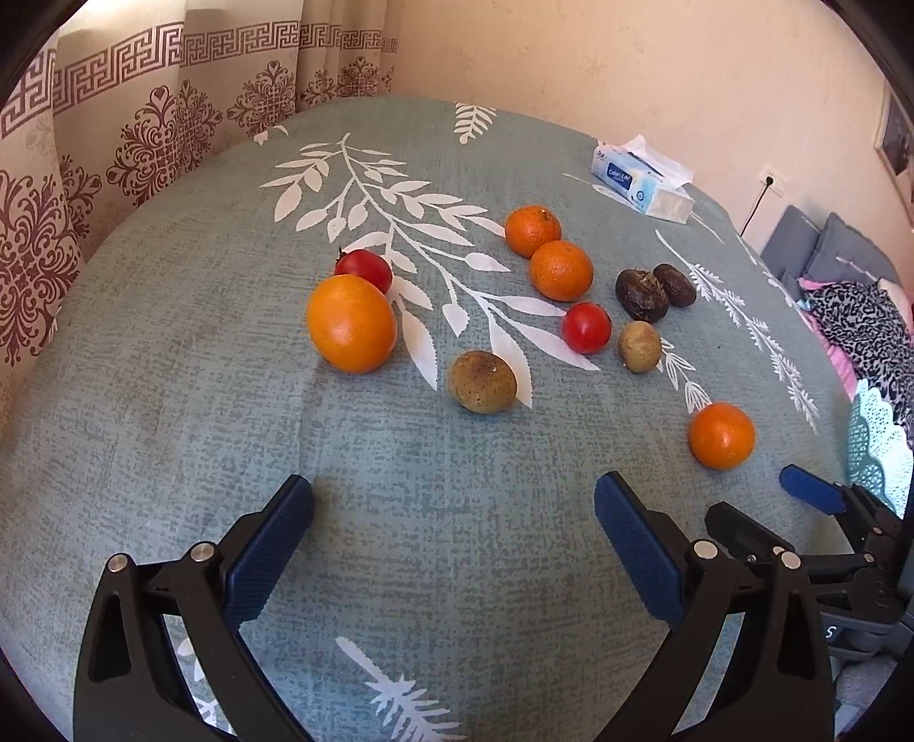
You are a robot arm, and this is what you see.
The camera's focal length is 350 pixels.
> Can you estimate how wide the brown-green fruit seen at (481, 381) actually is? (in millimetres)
The width across the brown-green fruit seen at (481, 381) works out to 28 mm.
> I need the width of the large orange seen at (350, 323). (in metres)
The estimated width of the large orange seen at (350, 323) is 0.035 m.
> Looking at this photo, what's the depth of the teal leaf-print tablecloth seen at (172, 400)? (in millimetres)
In this image, the depth of the teal leaf-print tablecloth seen at (172, 400) is roughly 116 mm.
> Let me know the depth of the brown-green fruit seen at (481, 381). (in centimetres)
In this image, the depth of the brown-green fruit seen at (481, 381) is roughly 13.4 cm.
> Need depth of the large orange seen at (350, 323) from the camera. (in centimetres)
The camera sees the large orange seen at (350, 323) at a depth of 12.8 cm.
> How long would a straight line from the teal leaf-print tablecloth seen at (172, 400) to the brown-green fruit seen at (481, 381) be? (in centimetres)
As the crow flies, the teal leaf-print tablecloth seen at (172, 400) to the brown-green fruit seen at (481, 381) is 13.3 cm.
